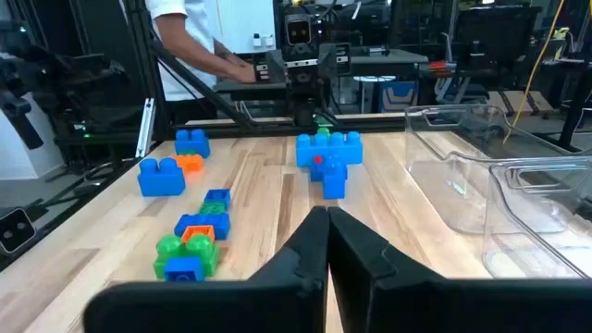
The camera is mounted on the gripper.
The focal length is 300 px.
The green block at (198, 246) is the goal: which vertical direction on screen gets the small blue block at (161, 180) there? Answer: down
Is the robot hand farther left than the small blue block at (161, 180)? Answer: no
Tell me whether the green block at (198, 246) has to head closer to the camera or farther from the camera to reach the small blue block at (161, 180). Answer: farther
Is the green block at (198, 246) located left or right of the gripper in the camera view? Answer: left
